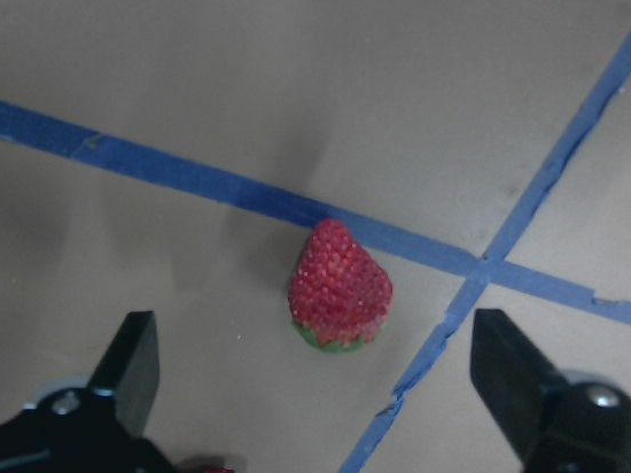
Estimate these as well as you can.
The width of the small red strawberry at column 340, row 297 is 3.0 centimeters.
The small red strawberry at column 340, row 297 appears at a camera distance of 15.3 centimeters.
